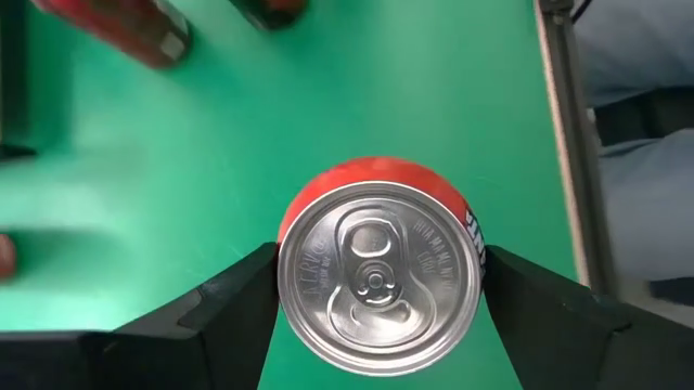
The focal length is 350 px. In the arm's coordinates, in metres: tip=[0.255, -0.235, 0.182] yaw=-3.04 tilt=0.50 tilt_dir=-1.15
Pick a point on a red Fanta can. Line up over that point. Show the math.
Red Fanta can: at (380, 275)
Going straight down, the gripper lands at: (382, 259)
Gap right in the picture ~ 0.001 m
Gap up in the picture ~ -0.003 m
Picture right, in the arm's axes = (cos(yaw), sin(yaw)) = (cos(-3.04), sin(-3.04)) = (-0.995, -0.101)
Picture up, in the arm's axes = (-sin(yaw), cos(yaw)) = (0.101, -0.995)
Move = gap right * picture right + gap up * picture up = 0.001 * (-0.995, -0.101) + (-0.003) * (0.101, -0.995) = (-0.001, 0.003) m
Goal = tip + move = (0.255, -0.235) + (-0.001, 0.003) = (0.254, -0.232) m
Distance to move = sqrt((-0.001)**2 + 0.003**2) = 0.003 m
Already lined up (within 0.02 m)? 0.003 < 0.02, so yes
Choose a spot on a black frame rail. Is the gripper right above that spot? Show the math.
Black frame rail: at (582, 142)
Going straight down, the gripper lands at: (382, 259)
Gap right in the picture ~ 0.140 m
Gap up in the picture ~ 0.080 m
Picture right, in the arm's axes = (cos(yaw), sin(yaw)) = (cos(-3.04), sin(-3.04)) = (-0.995, -0.101)
Picture up, in the arm's axes = (-sin(yaw), cos(yaw)) = (0.101, -0.995)
Move = gap right * picture right + gap up * picture up = 0.140 * (-0.995, -0.101) + 0.080 * (0.101, -0.995) = (-0.131, -0.094) m
Goal = tip + move = (0.255, -0.235) + (-0.131, -0.094) = (0.124, -0.329) m
Distance to move = sqrt((-0.131)**2 + (-0.094)**2) = 0.161 m
Lined up (within 0.02 m)? 0.161 >= 0.02, so no
